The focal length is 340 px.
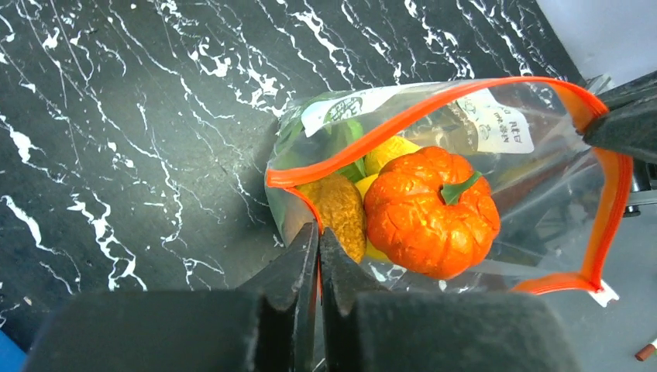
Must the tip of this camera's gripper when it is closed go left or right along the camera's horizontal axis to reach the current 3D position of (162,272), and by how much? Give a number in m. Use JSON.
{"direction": "left", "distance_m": 0.149}

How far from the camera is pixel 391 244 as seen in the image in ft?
0.54

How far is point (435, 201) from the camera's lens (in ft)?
0.53

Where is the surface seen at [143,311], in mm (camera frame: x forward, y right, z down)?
(32, -17, 12)

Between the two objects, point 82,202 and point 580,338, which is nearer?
point 82,202

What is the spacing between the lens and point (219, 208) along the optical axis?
340 mm

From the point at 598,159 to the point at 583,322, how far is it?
0.51 meters

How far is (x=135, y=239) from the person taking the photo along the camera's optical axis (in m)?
0.31

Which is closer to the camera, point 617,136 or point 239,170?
point 617,136

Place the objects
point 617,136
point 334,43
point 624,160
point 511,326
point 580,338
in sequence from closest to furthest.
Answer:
point 511,326 < point 617,136 < point 624,160 < point 334,43 < point 580,338

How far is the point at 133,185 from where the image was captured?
315 mm

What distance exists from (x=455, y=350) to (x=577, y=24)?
743 millimetres

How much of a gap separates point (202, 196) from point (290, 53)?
19.3 centimetres

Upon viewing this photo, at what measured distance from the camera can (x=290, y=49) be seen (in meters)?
0.39

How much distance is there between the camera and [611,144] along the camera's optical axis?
0.402 feet

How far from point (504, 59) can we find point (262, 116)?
40.0 cm

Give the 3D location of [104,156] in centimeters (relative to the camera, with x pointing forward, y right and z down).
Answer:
(30.9, -20.3, -3.0)

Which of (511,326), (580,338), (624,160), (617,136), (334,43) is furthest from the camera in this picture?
(580,338)

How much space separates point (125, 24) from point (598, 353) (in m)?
0.78

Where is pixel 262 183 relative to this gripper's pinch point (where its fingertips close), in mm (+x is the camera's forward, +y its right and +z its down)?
(210, -62, -25)

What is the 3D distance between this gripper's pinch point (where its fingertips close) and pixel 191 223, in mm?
221

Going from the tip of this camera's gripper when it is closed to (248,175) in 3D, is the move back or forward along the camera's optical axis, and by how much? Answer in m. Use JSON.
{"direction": "forward", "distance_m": 0.206}

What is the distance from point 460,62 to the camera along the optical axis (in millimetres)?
483

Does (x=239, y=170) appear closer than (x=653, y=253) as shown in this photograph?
Yes

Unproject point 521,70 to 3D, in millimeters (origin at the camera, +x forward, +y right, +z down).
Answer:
(528, 317, -188)

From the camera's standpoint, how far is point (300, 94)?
15.26 inches
